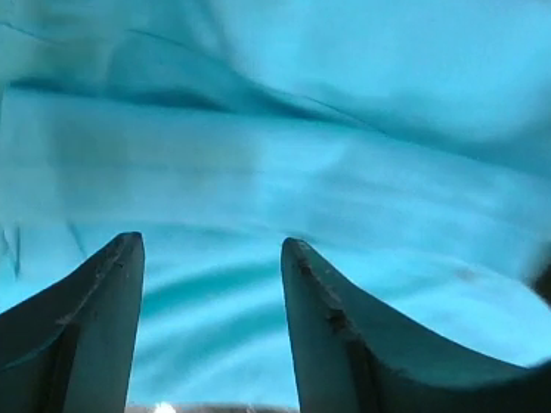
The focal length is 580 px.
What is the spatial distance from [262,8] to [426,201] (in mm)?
78

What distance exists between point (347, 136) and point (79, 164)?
0.255ft

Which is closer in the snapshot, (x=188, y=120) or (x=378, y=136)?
(x=188, y=120)

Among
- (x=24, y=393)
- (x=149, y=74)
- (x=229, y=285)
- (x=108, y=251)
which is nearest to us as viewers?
(x=24, y=393)

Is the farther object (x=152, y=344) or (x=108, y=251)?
(x=152, y=344)

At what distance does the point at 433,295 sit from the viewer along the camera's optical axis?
0.22 meters

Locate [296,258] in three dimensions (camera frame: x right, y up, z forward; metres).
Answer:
(0.004, -0.012, 0.135)

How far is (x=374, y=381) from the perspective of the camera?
0.236ft

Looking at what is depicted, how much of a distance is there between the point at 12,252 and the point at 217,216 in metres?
0.06

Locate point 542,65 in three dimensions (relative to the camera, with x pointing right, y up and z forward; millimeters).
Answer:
(84, 45, 187)

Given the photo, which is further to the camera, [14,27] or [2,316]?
[14,27]

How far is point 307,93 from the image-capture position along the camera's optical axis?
16.8cm

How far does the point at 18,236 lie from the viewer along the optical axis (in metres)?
0.15

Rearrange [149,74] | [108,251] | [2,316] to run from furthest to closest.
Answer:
[149,74] → [108,251] → [2,316]

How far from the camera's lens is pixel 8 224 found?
0.482 ft

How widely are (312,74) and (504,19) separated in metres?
0.06

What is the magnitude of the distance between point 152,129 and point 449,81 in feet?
0.30

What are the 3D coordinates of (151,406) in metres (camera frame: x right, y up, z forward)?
(-0.050, -0.081, 0.233)

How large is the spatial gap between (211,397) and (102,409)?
0.13m

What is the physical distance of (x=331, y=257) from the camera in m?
0.19

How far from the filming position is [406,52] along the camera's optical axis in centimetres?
16.6

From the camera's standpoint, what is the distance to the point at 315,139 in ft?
0.56

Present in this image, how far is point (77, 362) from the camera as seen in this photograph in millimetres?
82
